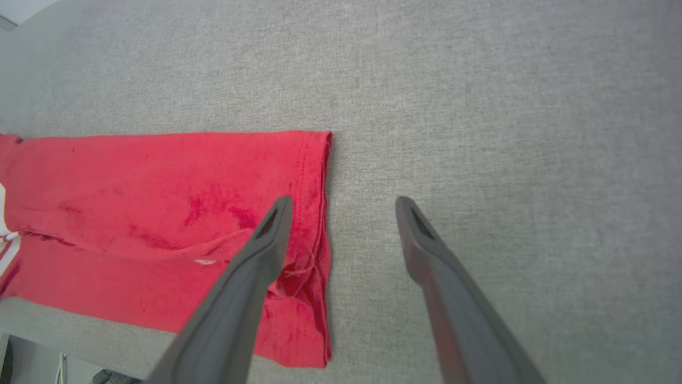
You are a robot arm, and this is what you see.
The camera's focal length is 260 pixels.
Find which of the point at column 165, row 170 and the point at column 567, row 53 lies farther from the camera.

point at column 165, row 170

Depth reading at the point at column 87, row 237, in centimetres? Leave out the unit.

20.3

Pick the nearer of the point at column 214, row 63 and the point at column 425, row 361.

point at column 425, row 361

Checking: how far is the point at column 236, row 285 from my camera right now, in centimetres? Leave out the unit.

6.9

